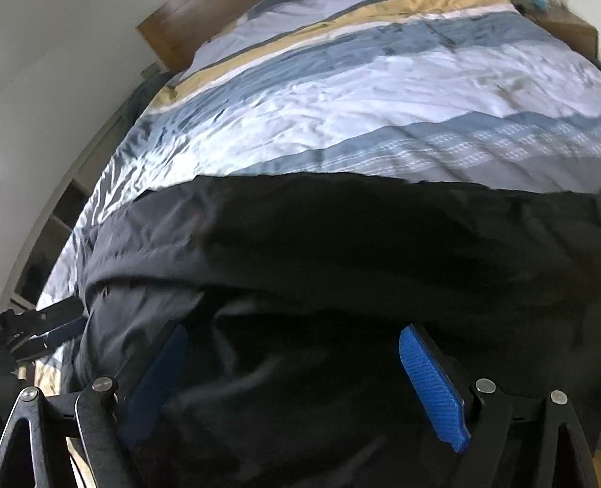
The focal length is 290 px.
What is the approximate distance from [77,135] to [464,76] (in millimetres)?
1921

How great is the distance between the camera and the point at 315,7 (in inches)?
36.30

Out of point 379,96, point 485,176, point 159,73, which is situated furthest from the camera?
point 159,73

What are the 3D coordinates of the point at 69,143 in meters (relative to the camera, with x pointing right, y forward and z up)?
(-1.378, 1.263, 0.609)

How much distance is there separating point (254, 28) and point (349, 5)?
0.454 metres

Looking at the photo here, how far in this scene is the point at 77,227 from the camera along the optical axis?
81.2 cm

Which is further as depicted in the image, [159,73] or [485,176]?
[159,73]

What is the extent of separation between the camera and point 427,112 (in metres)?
0.415

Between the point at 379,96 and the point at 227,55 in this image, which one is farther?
the point at 227,55

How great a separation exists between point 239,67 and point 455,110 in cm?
92.4

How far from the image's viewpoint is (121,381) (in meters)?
0.068

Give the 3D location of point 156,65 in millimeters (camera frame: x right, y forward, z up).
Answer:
(-963, 1516, 1208)

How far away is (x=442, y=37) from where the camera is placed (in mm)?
567

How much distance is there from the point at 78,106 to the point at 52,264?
983mm

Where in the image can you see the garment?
(382, 243)

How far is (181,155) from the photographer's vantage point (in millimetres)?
741

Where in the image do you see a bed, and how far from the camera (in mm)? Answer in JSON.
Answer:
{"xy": [382, 102], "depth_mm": 481}

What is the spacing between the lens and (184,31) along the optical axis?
4.153 ft

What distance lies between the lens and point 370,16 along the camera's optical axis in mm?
800
